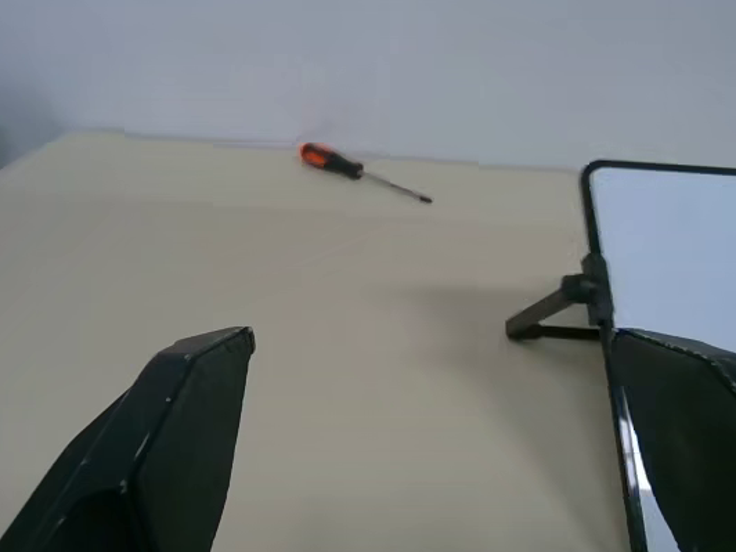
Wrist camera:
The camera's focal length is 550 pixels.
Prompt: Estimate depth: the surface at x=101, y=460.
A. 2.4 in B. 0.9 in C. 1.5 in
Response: A. 2.4 in

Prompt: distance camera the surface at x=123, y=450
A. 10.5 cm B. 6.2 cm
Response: B. 6.2 cm

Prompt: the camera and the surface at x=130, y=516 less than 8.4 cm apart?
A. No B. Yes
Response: B. Yes

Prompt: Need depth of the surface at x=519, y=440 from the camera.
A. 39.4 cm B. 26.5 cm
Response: B. 26.5 cm

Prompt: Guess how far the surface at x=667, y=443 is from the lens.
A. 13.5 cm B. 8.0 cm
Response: B. 8.0 cm

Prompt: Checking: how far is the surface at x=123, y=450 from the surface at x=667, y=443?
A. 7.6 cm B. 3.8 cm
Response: A. 7.6 cm

